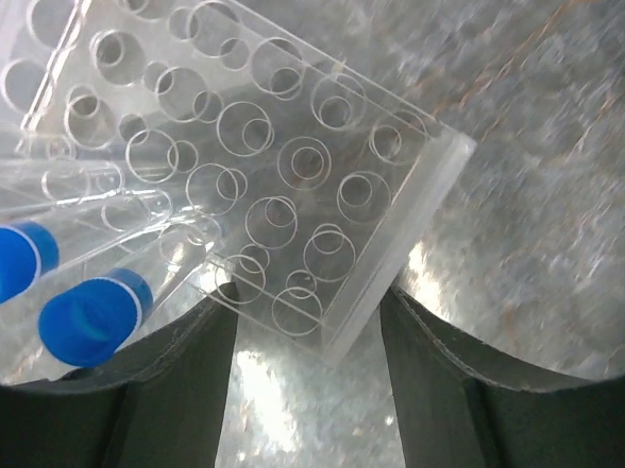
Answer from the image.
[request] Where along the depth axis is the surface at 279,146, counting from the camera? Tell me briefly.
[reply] About 0.145 meters from the camera.
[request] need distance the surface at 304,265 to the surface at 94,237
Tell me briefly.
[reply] 0.078 meters or so.
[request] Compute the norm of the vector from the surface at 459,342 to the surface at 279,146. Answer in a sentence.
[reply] I get 0.088 meters.
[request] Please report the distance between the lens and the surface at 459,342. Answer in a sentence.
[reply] Its depth is about 0.091 meters.
